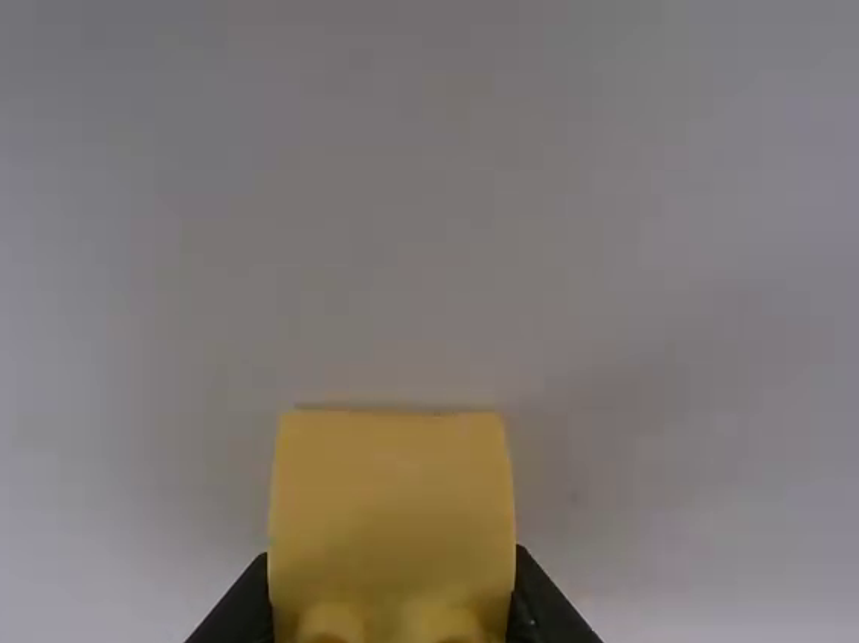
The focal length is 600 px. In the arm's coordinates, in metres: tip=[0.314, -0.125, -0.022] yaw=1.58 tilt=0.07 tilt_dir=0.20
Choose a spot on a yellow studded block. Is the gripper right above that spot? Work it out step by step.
Yellow studded block: pixel (392, 502)
Where the gripper would land: (389, 584)
Offset right in the picture: about 0.000 m
Offset up in the picture: about 0.024 m
Picture right, in the arm's axes = (cos(yaw), sin(yaw)) = (cos(1.58), sin(1.58)) = (-0.009, 1.000)
Picture up, in the arm's axes = (-sin(yaw), cos(yaw)) = (-1.000, -0.009)
Move = offset right * picture right + offset up * picture up = 0.000 * (-0.009, 1.000) + 0.024 * (-1.000, -0.009) = (-0.024, 0.000) m
Target = tip + move = (0.314, -0.125) + (-0.024, 0.000) = (0.290, -0.125) m
Distance to move = sqrt((-0.024)^2 + 0.000^2) = 0.024 m
Lined up (within 0.02 m)? 0.024 >= 0.02, so no
